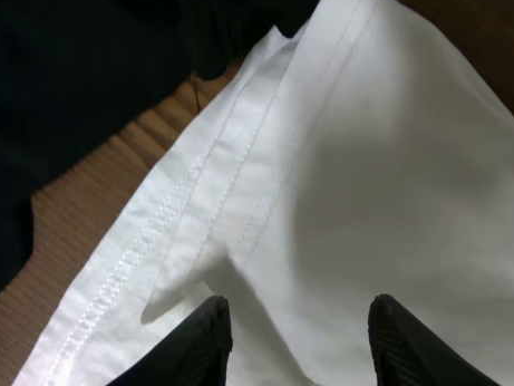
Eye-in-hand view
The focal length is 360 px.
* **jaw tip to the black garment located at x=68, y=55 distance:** 0.133 metres
